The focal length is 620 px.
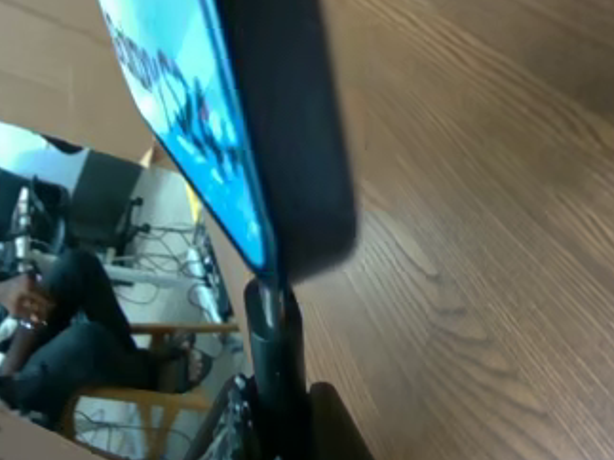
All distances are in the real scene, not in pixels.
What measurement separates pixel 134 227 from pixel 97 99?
2.823 meters

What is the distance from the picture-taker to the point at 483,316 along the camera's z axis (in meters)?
0.439

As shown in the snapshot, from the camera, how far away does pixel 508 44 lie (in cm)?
46.8

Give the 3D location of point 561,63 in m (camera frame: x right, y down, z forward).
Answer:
(0.177, -0.116, 0.422)

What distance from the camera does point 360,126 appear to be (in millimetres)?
621

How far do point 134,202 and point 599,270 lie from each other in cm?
331.8

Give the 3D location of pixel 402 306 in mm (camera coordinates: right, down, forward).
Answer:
(78, 62, 512)

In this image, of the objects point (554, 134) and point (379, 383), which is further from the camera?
point (379, 383)

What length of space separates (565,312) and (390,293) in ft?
0.554

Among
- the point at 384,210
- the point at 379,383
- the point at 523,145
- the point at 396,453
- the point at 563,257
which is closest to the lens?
the point at 563,257

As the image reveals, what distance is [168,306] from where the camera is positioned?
10.429 feet

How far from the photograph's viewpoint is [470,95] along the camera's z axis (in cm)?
49.4

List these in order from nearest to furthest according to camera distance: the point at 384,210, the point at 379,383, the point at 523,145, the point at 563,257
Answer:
the point at 563,257
the point at 523,145
the point at 379,383
the point at 384,210

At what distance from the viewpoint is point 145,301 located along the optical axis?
3.246 meters

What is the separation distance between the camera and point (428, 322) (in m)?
0.484

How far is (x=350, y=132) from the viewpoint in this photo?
633mm

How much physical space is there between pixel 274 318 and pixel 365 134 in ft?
1.768

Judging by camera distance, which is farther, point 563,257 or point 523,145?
point 523,145

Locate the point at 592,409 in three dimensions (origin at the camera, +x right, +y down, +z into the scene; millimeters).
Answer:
(162, 101, 358)

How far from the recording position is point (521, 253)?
420 millimetres

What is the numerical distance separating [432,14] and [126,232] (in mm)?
3164

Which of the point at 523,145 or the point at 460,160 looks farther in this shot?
the point at 460,160

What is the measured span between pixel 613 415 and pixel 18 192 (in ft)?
10.509
